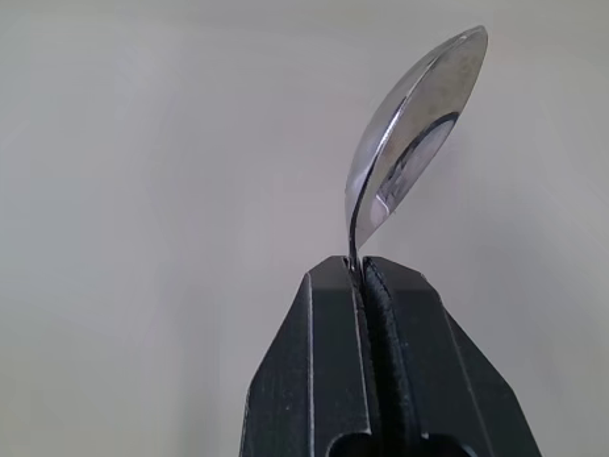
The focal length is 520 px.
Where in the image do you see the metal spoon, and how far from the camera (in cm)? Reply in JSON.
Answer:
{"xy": [413, 137], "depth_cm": 10.1}

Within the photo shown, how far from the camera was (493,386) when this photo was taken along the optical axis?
6.4 centimetres

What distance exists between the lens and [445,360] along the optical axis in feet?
0.216

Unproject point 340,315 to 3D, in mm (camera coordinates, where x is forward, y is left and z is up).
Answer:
(73, -5, -12)

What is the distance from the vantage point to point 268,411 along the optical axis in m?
0.061

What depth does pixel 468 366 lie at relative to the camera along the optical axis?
0.066 meters

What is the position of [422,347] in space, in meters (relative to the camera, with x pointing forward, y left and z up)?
(0.067, -0.015, -0.015)

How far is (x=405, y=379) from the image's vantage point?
63mm

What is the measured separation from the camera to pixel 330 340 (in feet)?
0.225

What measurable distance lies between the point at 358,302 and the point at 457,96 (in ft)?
0.180

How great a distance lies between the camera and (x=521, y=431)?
0.200 feet

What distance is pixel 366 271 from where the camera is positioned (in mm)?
87
